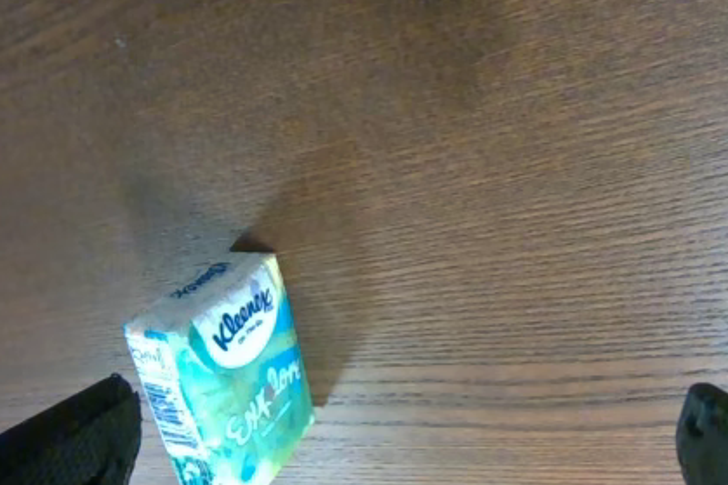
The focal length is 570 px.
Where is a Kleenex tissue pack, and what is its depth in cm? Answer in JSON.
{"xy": [212, 338], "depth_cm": 17.3}
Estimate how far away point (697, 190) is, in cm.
14.9
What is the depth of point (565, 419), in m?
0.19
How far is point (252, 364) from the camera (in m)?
0.19
